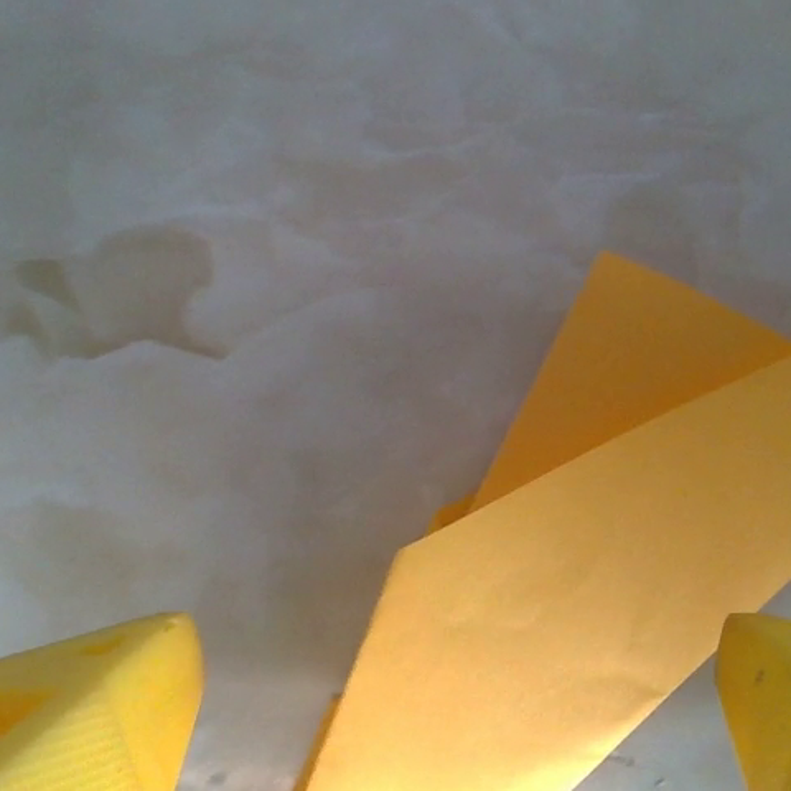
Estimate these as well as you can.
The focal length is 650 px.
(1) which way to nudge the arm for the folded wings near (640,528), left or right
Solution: right
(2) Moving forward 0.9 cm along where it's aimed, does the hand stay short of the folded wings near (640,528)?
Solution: yes
